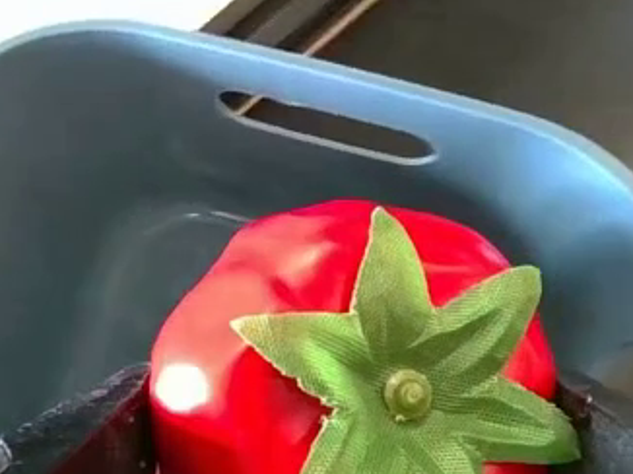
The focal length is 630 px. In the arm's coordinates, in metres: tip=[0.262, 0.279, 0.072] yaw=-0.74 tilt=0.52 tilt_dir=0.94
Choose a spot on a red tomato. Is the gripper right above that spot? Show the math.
Red tomato: pixel (237, 420)
Going straight down, the gripper lands at: (353, 396)
Gap right in the picture ~ -0.016 m
Gap up in the picture ~ -0.003 m
Picture right, in the arm's axes = (cos(yaw), sin(yaw)) = (cos(-0.74), sin(-0.74)) = (0.738, -0.674)
Picture up, in the arm's axes = (-sin(yaw), cos(yaw)) = (0.674, 0.738)
Move = gap right * picture right + gap up * picture up = -0.016 * (0.738, -0.674) + (-0.003) * (0.674, 0.738) = (-0.014, 0.009) m
Target = tip + move = (0.262, 0.279) + (-0.014, 0.009) = (0.248, 0.288) m
Length of the move = sqrt((-0.014)**2 + 0.009**2) = 0.017 m
Lined up (within 0.02 m)? 0.017 < 0.02, so yes
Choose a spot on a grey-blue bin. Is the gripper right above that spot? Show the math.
Grey-blue bin: pixel (86, 181)
Going straight down, the gripper lands at: (353, 396)
Gap right in the picture ~ -0.066 m
Gap up in the picture ~ 0.054 m
Picture right, in the arm's axes = (cos(yaw), sin(yaw)) = (cos(-0.74), sin(-0.74)) = (0.738, -0.674)
Picture up, in the arm's axes = (-sin(yaw), cos(yaw)) = (0.674, 0.738)
Move = gap right * picture right + gap up * picture up = -0.066 * (0.738, -0.674) + 0.054 * (0.674, 0.738) = (-0.012, 0.084) m
Target = tip + move = (0.262, 0.279) + (-0.012, 0.084) = (0.250, 0.363) m
Length of the move = sqrt((-0.012)**2 + 0.084**2) = 0.085 m
Lined up (within 0.02 m)? 0.085 >= 0.02, so no
